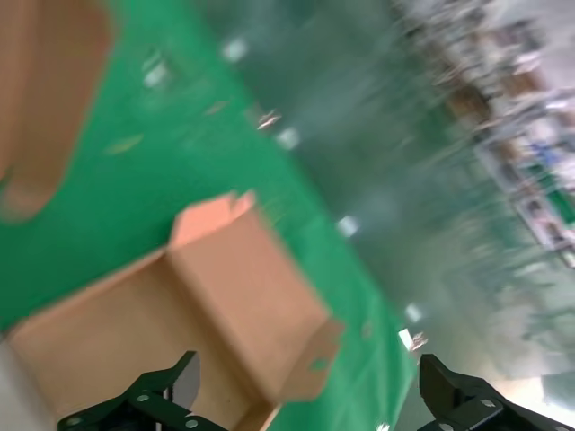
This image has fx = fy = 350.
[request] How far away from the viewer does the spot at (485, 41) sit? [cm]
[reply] Approx. 505.6 centimetres
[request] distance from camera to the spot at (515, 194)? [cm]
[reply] Approx. 540.2 centimetres
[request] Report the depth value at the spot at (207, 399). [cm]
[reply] Approx. 41.5 centimetres
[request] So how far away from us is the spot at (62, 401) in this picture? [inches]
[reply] Approx. 12.8 inches
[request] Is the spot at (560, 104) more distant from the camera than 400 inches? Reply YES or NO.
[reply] NO
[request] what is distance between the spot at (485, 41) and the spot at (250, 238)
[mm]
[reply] Approx. 5936 millimetres
